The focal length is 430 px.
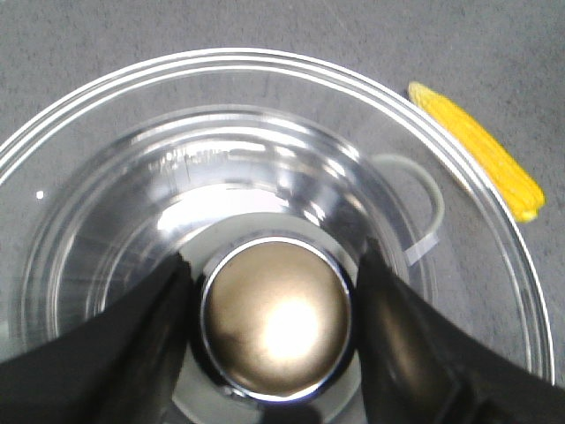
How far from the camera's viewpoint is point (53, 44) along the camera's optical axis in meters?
0.478

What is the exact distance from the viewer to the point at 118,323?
81 mm

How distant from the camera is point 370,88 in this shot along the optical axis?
0.751 ft

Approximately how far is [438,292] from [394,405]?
1.094ft

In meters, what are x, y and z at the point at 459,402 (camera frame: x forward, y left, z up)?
(0.068, -0.028, -0.033)

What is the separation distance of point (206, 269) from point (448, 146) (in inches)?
5.63

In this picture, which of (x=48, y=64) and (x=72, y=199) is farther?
(x=48, y=64)

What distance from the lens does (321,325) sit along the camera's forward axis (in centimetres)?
10.7

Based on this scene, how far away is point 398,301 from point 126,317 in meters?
0.056

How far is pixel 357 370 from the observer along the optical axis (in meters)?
0.114

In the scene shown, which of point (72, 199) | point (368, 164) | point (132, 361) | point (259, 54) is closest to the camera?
point (132, 361)

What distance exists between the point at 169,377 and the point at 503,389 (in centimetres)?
7.0

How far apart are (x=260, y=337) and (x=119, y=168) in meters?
0.185

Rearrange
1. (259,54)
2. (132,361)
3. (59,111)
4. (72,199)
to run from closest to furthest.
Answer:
(132,361), (59,111), (259,54), (72,199)

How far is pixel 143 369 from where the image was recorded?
83mm

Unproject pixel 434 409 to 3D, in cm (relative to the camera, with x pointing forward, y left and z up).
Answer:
(7.5, -2.6, -3.7)

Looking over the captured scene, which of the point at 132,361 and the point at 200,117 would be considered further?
the point at 200,117

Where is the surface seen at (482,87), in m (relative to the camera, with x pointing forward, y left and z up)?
(0.521, -0.238, 0.125)

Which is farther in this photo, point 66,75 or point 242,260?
point 66,75

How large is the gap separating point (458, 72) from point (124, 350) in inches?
21.33

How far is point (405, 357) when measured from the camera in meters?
0.088

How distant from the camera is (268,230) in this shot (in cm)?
11.8

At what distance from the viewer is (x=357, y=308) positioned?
115mm
